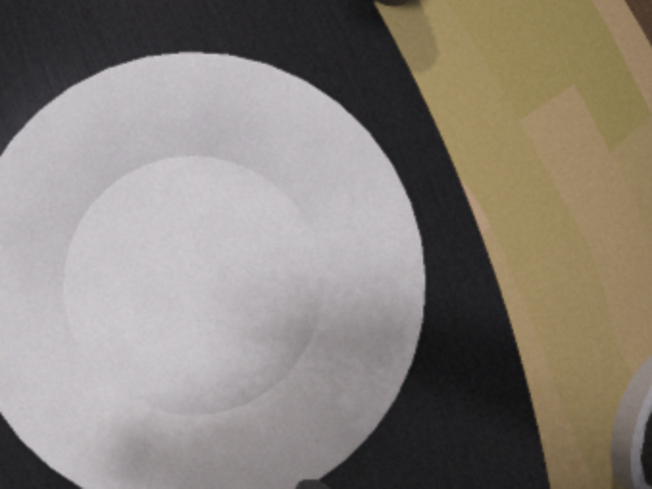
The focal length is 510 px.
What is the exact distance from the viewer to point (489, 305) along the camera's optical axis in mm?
240

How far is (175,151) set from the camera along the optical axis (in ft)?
0.67

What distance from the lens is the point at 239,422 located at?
20.2 cm

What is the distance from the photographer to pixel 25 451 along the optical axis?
0.18 m

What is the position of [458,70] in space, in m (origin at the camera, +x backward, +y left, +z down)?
(-0.244, -0.069, -0.086)

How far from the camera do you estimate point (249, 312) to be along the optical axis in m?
0.21

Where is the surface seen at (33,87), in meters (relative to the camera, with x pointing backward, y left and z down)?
(-0.193, 0.125, -0.072)

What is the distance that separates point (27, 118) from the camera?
0.19 m

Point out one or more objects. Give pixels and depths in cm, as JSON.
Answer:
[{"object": "plate", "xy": [193, 283], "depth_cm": 20.3}]

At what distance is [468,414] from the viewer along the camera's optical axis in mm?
235

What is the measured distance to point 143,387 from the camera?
196 mm
